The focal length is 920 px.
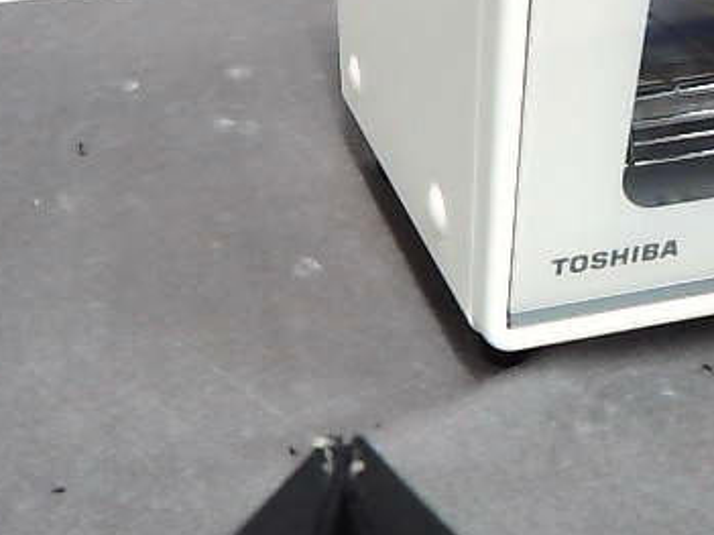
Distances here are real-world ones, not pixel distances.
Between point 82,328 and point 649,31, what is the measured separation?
225mm

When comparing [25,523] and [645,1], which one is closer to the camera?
[645,1]

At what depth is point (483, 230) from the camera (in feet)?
0.875

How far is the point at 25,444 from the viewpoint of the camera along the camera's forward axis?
11.66 inches

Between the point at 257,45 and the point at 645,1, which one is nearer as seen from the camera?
the point at 645,1

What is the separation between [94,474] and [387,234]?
0.547ft

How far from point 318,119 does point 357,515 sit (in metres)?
0.408

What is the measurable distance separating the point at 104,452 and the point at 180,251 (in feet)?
0.389

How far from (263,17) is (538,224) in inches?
16.34

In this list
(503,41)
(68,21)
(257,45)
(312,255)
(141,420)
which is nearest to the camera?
(503,41)

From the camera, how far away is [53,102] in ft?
1.718

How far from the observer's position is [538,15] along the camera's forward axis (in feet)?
0.742

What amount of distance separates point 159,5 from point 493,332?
465mm

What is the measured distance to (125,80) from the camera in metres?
0.549

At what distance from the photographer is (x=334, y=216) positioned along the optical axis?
1.346ft

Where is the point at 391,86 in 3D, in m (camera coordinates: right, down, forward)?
(0.013, -0.069, 0.350)

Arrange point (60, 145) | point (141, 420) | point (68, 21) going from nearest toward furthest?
point (141, 420) < point (60, 145) < point (68, 21)

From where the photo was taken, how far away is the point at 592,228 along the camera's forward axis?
0.887ft

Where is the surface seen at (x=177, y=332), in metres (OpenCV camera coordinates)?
(-0.067, 0.024, 0.343)

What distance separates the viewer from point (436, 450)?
0.949ft

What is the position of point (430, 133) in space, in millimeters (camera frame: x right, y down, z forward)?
(24, -44, 305)

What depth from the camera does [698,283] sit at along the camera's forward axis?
11.56 inches

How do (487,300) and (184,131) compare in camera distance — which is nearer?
(487,300)
